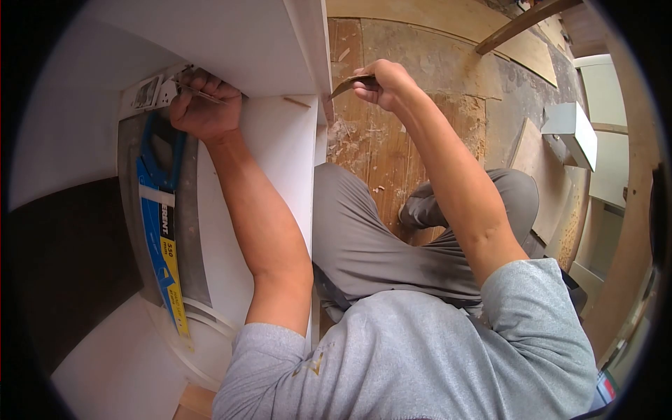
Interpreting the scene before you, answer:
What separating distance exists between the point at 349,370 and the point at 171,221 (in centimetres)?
42.6

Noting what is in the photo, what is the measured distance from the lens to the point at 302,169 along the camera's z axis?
13.57 inches

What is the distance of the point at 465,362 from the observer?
0.538 ft

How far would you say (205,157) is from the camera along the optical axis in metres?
0.342

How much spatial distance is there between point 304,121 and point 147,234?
44.6cm

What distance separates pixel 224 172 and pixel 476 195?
14.77 inches

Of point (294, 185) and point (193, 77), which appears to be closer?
point (193, 77)

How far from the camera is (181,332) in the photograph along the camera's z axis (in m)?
0.434

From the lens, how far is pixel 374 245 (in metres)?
0.458

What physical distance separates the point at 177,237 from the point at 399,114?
0.511 meters

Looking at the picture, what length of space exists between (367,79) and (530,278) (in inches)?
16.65

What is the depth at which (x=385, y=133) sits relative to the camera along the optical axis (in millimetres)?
733

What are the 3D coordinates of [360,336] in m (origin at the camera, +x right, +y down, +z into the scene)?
(0.032, 0.168, 0.271)

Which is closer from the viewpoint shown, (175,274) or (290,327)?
(290,327)

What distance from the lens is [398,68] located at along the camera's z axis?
293mm

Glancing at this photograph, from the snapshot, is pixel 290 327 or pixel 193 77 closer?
pixel 193 77

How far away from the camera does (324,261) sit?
1.574 ft

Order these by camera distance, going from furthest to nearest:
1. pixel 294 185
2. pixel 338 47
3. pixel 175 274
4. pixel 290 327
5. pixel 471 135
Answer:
pixel 471 135
pixel 338 47
pixel 175 274
pixel 294 185
pixel 290 327

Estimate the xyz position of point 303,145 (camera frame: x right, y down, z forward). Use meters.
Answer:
(-0.055, -0.117, 0.336)

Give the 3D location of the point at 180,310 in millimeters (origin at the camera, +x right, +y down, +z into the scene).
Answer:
(-408, 242, 413)

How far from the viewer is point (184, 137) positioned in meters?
0.315

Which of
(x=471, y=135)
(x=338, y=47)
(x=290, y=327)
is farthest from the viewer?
(x=471, y=135)

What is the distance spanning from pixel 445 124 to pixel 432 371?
1.103 ft
